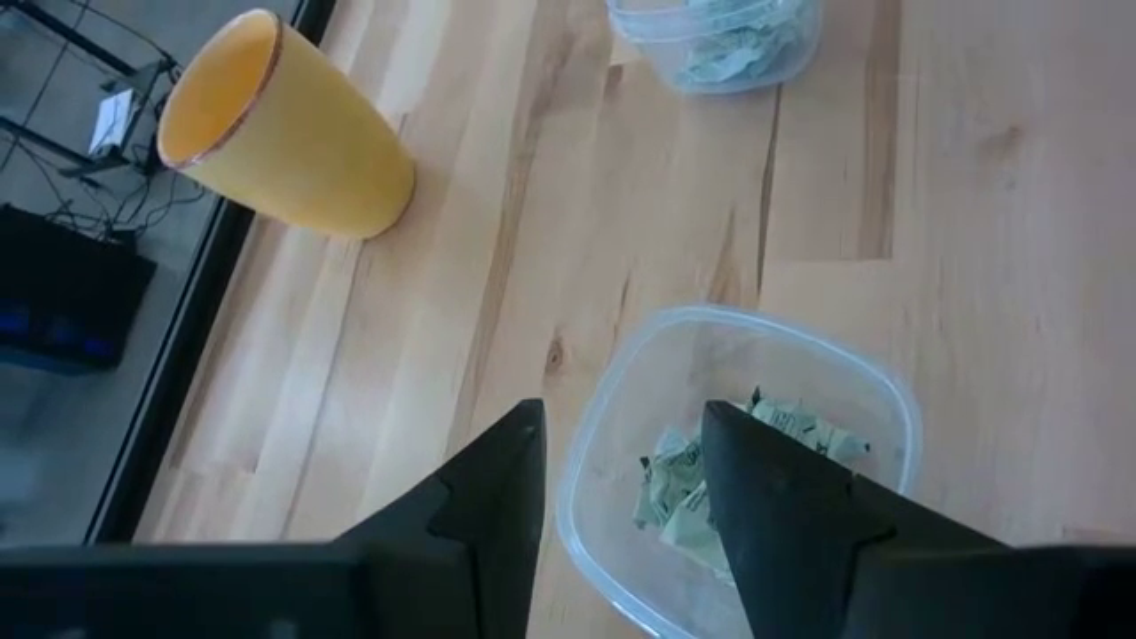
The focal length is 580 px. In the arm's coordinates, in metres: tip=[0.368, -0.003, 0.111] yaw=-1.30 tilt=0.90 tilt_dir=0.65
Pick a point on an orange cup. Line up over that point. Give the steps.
Orange cup: at (274, 134)
Going straight down, the gripper lands at: (735, 509)
Error right in the picture ≈ -0.163 m
Error up in the picture ≈ 0.156 m
Picture right, in the arm's axes = (cos(yaw), sin(yaw)) = (cos(-1.30), sin(-1.30)) = (0.267, -0.964)
Picture up, in the arm's axes = (-sin(yaw), cos(yaw)) = (0.964, 0.267)
Move = error right · picture right + error up · picture up = -0.163 · (0.267, -0.964) + 0.156 · (0.964, 0.267) = (0.107, 0.199) m
Target = tip + move = (0.368, -0.003) + (0.107, 0.199) = (0.475, 0.196) m
Length of the move = √(0.107² + 0.199²) = 0.226 m
Lined up to begin with (within 0.02 m)? 0.226 ≥ 0.02, so no
